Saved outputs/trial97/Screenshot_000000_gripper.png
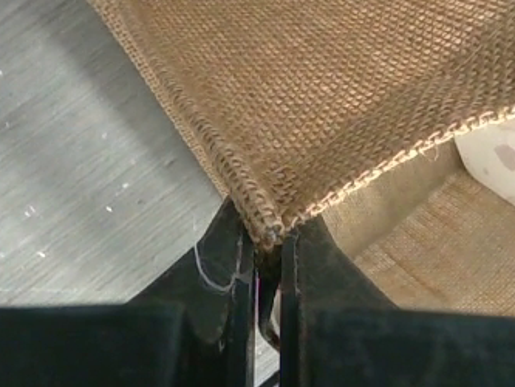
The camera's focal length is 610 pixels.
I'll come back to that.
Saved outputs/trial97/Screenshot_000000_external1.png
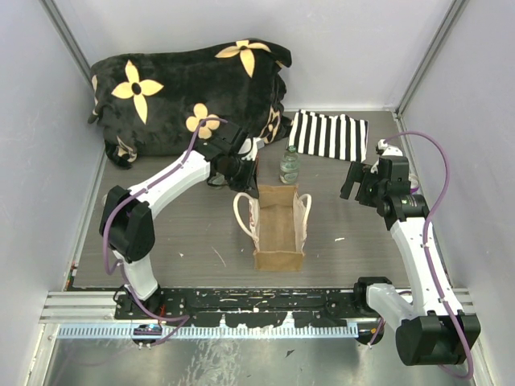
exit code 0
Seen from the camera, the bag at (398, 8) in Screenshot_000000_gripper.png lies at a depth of fifteen centimetres.
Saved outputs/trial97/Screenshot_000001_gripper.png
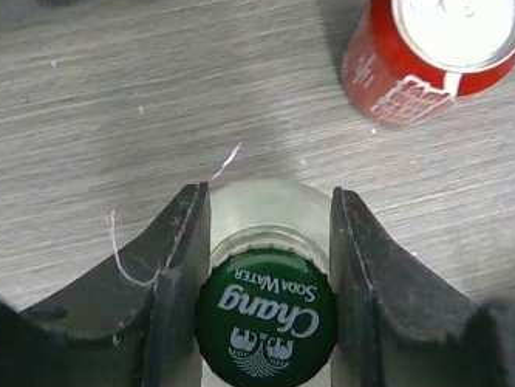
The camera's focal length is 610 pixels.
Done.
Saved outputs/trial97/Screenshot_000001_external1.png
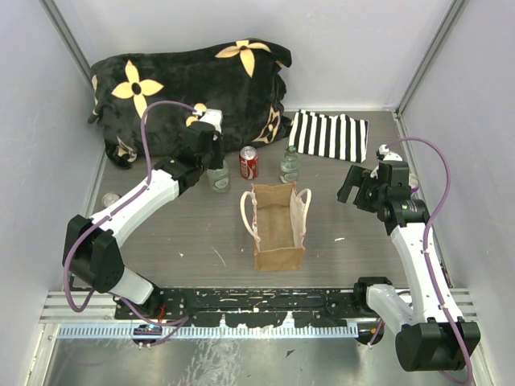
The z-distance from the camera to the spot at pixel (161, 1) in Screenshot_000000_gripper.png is nineteen centimetres.
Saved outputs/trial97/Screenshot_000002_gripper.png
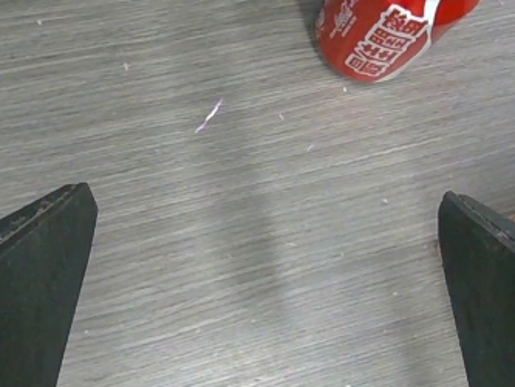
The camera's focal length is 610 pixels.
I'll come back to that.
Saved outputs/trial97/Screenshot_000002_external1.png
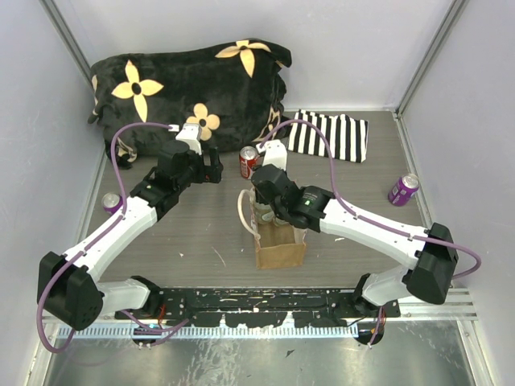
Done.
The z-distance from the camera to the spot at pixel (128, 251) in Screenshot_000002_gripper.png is thirty-three centimetres.
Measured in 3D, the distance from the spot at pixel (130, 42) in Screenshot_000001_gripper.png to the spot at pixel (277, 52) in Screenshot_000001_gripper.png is eight centimetres.
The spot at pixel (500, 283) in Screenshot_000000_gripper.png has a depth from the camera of twenty-seven centimetres.
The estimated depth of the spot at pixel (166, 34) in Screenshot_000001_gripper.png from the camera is thirty-four centimetres.
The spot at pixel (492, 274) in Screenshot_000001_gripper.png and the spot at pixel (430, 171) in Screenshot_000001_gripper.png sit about seven centimetres from each other.
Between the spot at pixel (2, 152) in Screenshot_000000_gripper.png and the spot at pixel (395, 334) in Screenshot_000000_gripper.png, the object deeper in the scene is the spot at pixel (2, 152) in Screenshot_000000_gripper.png.
